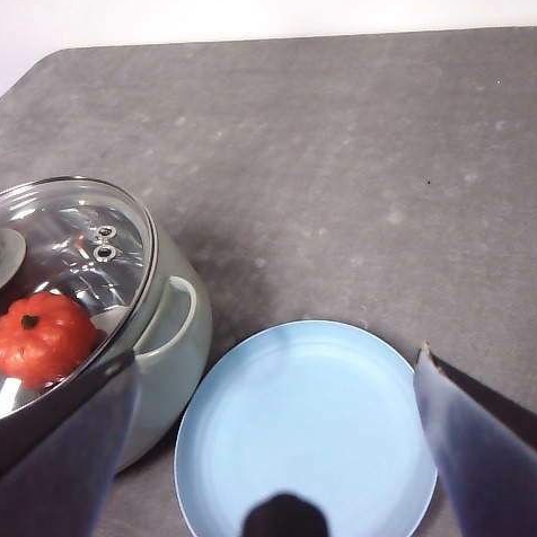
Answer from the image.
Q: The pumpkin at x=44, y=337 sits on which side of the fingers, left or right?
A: left
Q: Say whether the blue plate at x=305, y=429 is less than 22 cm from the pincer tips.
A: No.
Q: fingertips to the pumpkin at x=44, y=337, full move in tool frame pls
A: Left: 18.2 cm, then down: 12.6 cm, then forward: 23.8 cm.
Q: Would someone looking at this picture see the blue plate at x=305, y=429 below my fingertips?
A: Yes.
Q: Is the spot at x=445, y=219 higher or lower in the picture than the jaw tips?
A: Higher.
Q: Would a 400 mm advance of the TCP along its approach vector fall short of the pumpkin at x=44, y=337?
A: No.
